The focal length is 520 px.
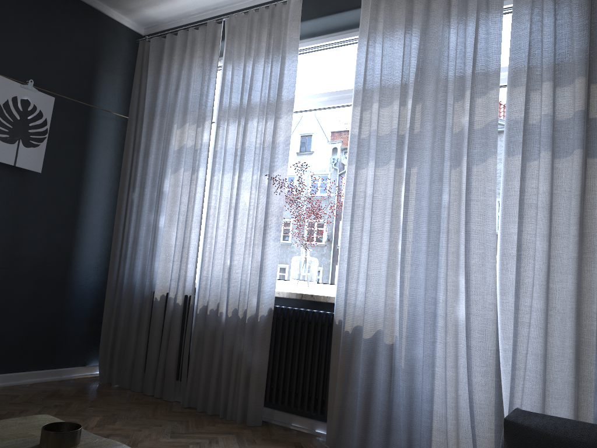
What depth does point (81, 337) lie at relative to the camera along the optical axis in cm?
414

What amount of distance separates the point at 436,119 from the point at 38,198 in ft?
9.43

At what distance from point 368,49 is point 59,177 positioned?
8.20 ft

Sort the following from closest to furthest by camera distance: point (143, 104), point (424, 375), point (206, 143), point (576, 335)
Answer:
point (576, 335) → point (424, 375) → point (206, 143) → point (143, 104)

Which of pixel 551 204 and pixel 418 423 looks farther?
pixel 418 423

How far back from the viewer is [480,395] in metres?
2.43

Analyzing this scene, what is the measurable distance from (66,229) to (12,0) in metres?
1.66

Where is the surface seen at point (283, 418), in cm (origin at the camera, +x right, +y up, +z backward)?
(-10, -118, -327)

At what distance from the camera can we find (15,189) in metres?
3.67

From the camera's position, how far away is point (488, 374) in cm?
245

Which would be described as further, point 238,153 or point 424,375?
point 238,153

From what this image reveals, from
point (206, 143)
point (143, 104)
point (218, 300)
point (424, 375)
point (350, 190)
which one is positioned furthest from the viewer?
point (143, 104)

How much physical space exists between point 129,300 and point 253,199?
1393 millimetres

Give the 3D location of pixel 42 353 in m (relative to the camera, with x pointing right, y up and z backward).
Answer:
(-1.91, -0.91, -3.87)

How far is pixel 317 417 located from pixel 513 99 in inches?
83.3

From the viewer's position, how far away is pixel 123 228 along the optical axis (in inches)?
162

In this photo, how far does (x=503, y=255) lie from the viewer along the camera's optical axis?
8.28 feet

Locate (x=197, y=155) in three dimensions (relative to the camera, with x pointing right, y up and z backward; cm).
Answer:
(-73, 56, -375)

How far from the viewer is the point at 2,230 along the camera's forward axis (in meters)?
3.60

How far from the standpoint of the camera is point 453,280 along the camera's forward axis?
257cm

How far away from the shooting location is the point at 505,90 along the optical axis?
302cm

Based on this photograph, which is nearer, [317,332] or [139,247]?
[317,332]

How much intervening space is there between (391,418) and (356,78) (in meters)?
1.95
